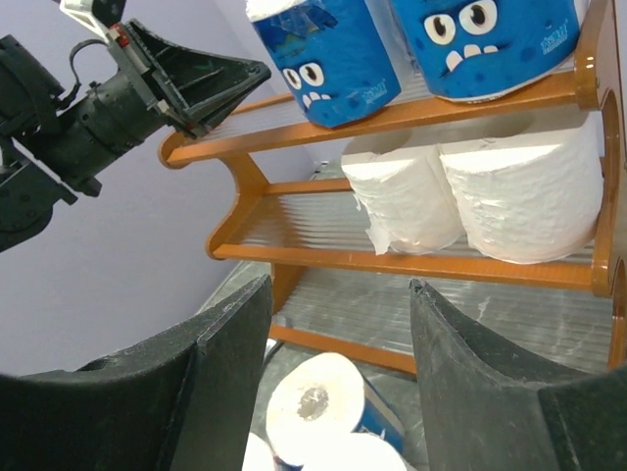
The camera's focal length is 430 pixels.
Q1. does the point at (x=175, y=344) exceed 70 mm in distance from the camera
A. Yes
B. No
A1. A. Yes

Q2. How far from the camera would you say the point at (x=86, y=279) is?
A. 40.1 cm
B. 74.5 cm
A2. B. 74.5 cm

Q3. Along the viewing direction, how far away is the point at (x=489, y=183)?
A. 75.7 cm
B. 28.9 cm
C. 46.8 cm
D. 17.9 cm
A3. B. 28.9 cm

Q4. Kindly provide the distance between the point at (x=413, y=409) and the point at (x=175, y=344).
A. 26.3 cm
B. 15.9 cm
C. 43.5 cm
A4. C. 43.5 cm

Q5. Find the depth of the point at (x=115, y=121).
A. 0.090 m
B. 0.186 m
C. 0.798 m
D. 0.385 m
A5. D. 0.385 m

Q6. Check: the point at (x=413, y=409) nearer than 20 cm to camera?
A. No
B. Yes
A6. A. No

